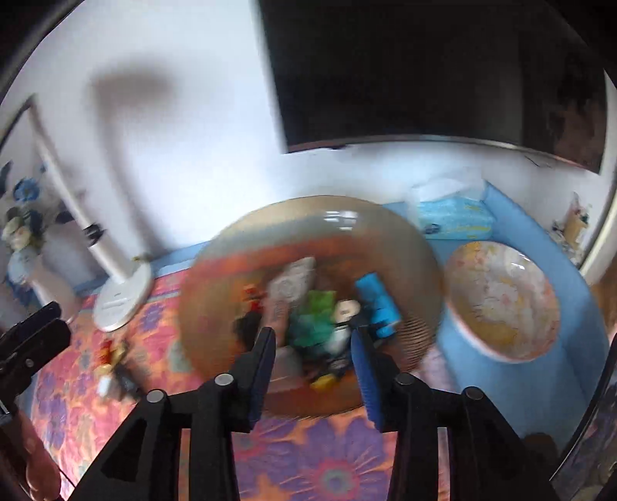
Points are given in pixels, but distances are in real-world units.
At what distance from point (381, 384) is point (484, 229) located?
0.348 metres

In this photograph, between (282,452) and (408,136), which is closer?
(282,452)

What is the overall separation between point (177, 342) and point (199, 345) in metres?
0.095

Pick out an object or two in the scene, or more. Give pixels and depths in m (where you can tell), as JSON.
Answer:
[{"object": "blue lighter", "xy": [377, 304], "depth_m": 0.236}, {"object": "clear cup", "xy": [287, 363]}, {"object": "flowered ceramic bowl", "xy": [501, 301], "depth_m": 0.237}, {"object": "tissue pack", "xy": [451, 218], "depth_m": 0.303}]

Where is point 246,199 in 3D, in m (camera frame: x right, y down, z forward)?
(-0.109, -0.125, 0.381)

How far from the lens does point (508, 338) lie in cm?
20.3

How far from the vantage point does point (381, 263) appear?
0.931 feet

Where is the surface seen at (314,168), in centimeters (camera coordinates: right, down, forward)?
(0.5, -16.9, 35.8)

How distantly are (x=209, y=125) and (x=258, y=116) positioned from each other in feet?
0.244

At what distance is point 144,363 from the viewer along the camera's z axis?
0.249 meters

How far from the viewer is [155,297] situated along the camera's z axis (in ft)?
1.082

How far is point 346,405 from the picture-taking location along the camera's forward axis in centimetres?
14.7

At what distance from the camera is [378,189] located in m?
0.397

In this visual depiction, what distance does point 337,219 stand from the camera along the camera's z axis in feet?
1.020

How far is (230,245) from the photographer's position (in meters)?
0.296

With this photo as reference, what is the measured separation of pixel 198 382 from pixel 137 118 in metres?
0.389

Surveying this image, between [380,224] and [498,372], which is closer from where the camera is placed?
[498,372]

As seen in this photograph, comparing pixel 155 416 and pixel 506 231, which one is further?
pixel 506 231
